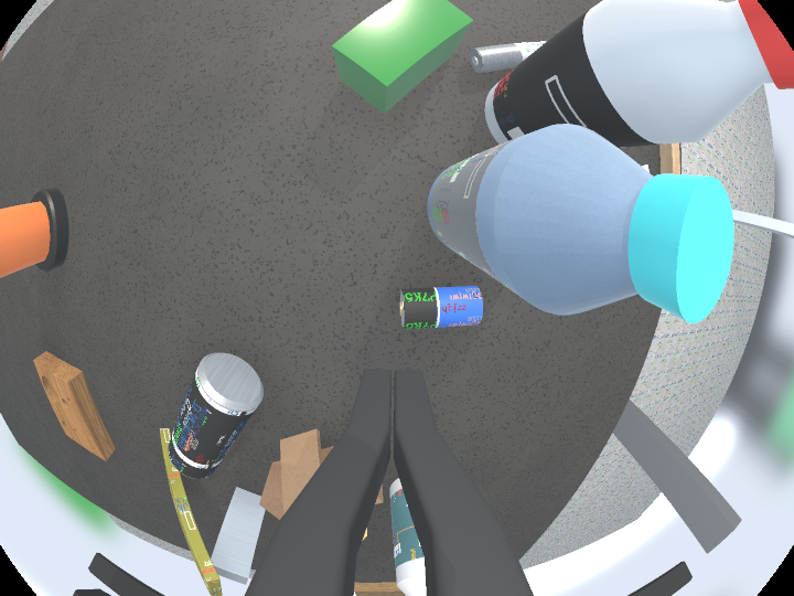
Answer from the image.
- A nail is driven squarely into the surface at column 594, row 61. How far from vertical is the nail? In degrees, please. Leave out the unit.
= 89
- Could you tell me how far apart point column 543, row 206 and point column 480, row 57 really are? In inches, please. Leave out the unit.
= 5.7
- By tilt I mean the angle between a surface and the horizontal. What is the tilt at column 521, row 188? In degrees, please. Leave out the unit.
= 59
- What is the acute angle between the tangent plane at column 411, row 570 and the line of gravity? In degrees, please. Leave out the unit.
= 0
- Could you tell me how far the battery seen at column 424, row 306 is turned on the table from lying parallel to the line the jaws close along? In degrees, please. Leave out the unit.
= 2
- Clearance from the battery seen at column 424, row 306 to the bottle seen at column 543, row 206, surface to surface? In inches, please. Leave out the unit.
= 0.7
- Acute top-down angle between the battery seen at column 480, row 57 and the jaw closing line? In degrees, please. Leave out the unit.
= 23
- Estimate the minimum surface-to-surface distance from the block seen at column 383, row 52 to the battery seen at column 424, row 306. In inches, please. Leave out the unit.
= 4.4
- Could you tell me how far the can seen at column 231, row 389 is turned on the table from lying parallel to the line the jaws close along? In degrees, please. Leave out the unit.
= 51
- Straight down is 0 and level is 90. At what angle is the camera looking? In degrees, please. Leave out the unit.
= 19
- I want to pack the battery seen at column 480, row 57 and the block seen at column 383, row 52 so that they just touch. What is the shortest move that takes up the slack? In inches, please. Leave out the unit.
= 0.4
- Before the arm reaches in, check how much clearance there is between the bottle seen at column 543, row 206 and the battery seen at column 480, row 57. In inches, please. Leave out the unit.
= 2.4
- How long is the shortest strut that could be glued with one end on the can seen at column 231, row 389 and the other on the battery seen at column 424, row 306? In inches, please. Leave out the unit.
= 4.5
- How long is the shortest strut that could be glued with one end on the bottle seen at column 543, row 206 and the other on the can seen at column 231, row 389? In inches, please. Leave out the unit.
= 6.4
